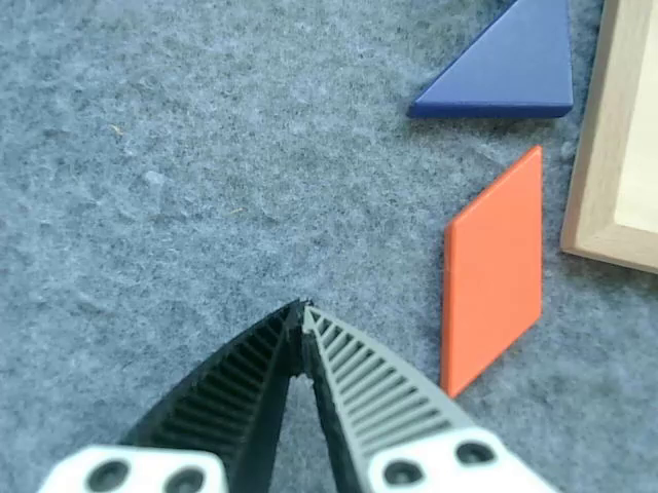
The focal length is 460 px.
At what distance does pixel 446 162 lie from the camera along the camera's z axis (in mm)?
138

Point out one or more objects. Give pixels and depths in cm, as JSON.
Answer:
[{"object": "orange parallelogram", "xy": [494, 272], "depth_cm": 12.7}]

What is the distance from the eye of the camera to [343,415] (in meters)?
0.086

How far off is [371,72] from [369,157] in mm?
26

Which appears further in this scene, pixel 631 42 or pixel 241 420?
pixel 631 42

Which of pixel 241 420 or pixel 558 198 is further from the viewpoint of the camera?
pixel 558 198

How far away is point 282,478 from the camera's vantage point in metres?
0.131

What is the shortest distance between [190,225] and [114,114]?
1.60 inches

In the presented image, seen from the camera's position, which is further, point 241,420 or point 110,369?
point 110,369

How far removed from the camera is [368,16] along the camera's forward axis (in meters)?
0.142

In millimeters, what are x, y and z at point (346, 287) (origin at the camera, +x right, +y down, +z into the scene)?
(5, 12, 135)

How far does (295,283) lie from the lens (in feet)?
0.442

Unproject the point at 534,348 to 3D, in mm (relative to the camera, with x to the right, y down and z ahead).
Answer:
(59, 29, 134)

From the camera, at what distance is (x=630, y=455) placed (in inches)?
5.16

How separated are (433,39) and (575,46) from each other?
43mm

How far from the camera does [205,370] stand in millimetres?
98

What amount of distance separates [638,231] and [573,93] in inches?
1.77

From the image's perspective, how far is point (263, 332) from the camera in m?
0.116
